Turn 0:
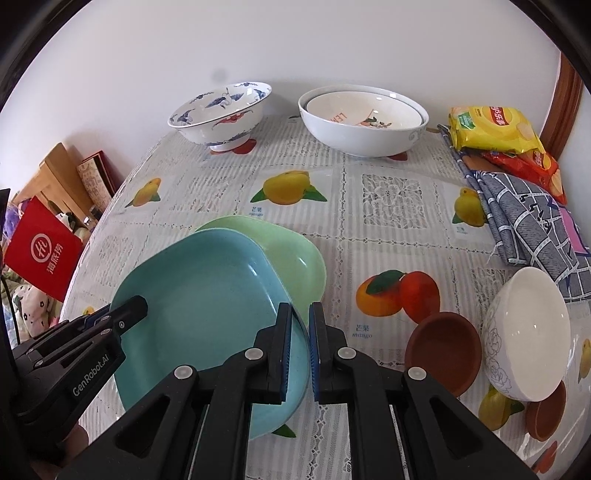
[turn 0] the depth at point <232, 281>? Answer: 16.9 cm.
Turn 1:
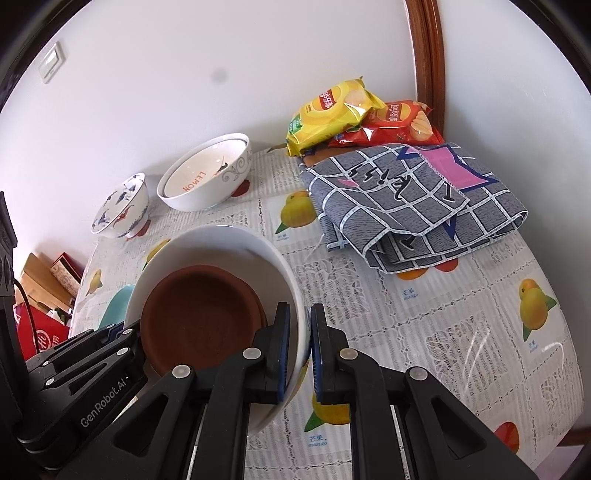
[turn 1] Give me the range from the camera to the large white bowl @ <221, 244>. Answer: I'd estimate 13.3 cm.
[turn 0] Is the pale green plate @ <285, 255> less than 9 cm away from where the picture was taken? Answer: No.
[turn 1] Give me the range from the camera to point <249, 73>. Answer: The camera is 34.6 cm from point <249, 73>.
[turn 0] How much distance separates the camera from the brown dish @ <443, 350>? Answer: I'd say 14.7 cm.
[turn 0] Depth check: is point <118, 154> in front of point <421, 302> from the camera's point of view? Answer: No.
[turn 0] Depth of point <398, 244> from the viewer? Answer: About 22.0 cm.
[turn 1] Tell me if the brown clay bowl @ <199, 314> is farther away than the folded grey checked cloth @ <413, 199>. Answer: No.
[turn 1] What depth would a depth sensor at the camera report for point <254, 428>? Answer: Looks like 7.5 cm.
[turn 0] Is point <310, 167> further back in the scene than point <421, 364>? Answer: Yes.
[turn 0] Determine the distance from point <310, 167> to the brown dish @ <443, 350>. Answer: Roughly 26.5 cm in a straight line.
